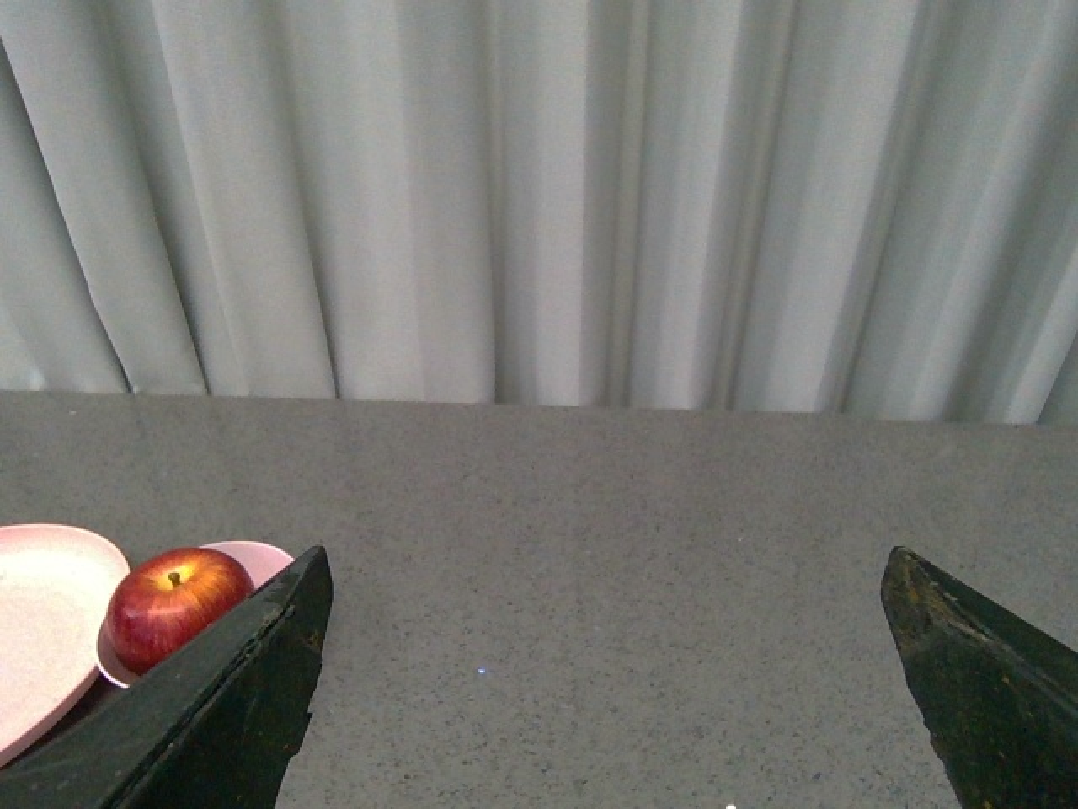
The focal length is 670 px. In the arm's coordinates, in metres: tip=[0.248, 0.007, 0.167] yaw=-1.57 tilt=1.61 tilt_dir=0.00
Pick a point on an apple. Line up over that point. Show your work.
Apple: pixel (186, 589)
Where the gripper would land: below the image
Offset right in the image ≈ -0.216 m
Offset up in the image ≈ 0.213 m
Image right, in the arm's axes = (cos(yaw), sin(yaw)) = (cos(-1.57), sin(-1.57)) = (0.001, -1.000)
Image up, in the arm's axes = (-sin(yaw), cos(yaw)) = (1.000, 0.001)
Move = offset right × image right + offset up × image up = -0.216 × (0.001, -1.000) + 0.213 × (1.000, 0.001) = (0.213, 0.216) m
New position = tip + move = (0.248, 0.007) + (0.213, 0.216) = (0.461, 0.223) m
Length of the move = √(0.213² + 0.216²) = 0.303 m
Lined up before the move (within 0.02 m)? 0.303 ≥ 0.02, so no
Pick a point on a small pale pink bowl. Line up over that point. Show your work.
Small pale pink bowl: pixel (263, 560)
Where the gripper would land: below the image
Offset right in the image ≈ -0.203 m
Offset up in the image ≈ 0.281 m
Image right, in the arm's axes = (cos(yaw), sin(yaw)) = (cos(-1.57), sin(-1.57)) = (0.001, -1.000)
Image up, in the arm's axes = (-sin(yaw), cos(yaw)) = (1.000, 0.001)
Move = offset right × image right + offset up × image up = -0.203 × (0.001, -1.000) + 0.281 × (1.000, 0.001) = (0.281, 0.203) m
New position = tip + move = (0.248, 0.007) + (0.281, 0.203) = (0.529, 0.210) m
Length of the move = √(0.281² + 0.203²) = 0.347 m
Lined up before the move (within 0.02 m)? 0.347 ≥ 0.02, so no
